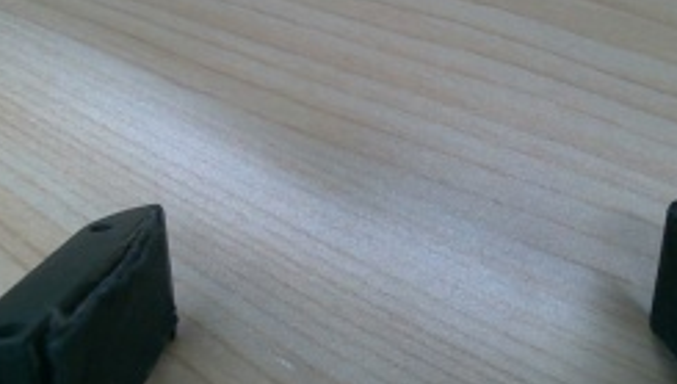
true distance the surface at column 670, row 186 to the surface at column 498, row 153 = 3.3 centimetres
the surface at column 534, row 73 z-depth = 12.7 centimetres
range to the surface at column 12, row 139 = 12.3 centimetres
camera range to the tabletop at column 443, row 109 = 12.3 centimetres
the surface at column 670, row 186 z distance from camera = 11.3 centimetres
the surface at column 299, row 158 camera range = 11.8 centimetres
viewer distance to the surface at column 172, row 56 = 13.1 centimetres
